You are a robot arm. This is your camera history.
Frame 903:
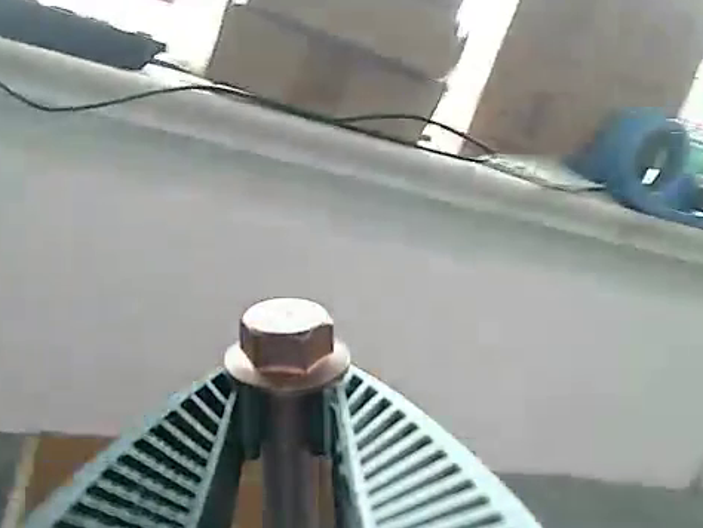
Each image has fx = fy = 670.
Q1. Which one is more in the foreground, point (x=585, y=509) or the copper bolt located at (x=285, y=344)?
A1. The copper bolt located at (x=285, y=344).

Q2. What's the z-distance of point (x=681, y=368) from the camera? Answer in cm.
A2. 69.9 cm.

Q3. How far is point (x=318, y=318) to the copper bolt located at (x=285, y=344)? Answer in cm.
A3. 0.9 cm.

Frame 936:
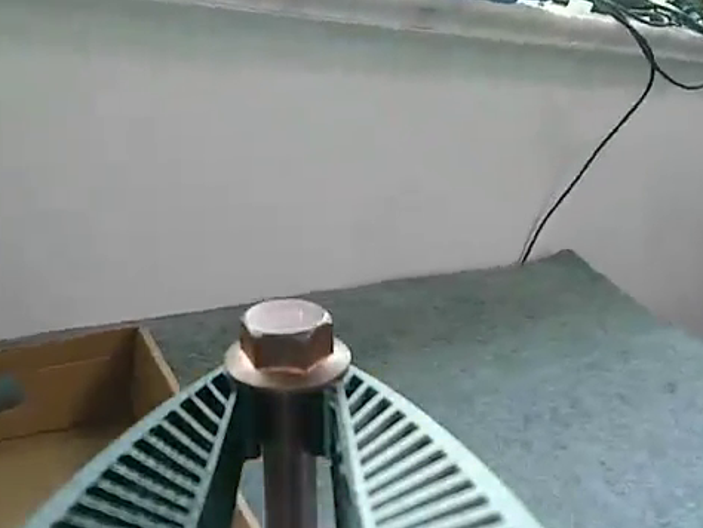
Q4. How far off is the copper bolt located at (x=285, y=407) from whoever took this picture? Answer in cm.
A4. 12.0 cm.

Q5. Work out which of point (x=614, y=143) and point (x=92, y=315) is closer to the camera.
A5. Point (x=92, y=315).

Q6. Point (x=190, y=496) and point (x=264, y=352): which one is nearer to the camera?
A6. Point (x=190, y=496).

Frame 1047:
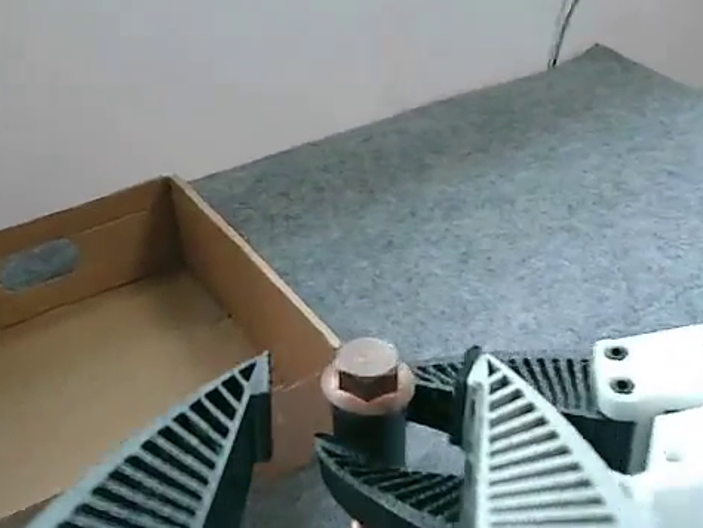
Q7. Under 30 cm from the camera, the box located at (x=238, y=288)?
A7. Nope.

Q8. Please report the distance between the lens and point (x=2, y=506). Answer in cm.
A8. 32.1 cm.

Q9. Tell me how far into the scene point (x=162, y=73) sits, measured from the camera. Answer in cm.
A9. 50.9 cm.

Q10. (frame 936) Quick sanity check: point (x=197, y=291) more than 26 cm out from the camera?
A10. Yep.

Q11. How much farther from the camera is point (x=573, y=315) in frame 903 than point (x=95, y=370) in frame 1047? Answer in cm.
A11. 24.9 cm.

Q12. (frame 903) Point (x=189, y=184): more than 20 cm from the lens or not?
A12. Yep.

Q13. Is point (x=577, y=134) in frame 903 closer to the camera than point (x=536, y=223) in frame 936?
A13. Yep.

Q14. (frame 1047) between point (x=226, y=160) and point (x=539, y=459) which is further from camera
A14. Point (x=226, y=160).

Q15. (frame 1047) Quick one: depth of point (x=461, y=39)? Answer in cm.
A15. 66.9 cm.

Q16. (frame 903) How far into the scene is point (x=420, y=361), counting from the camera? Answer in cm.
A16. 60.5 cm.

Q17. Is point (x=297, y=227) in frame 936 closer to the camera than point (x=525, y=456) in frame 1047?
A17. Nope.

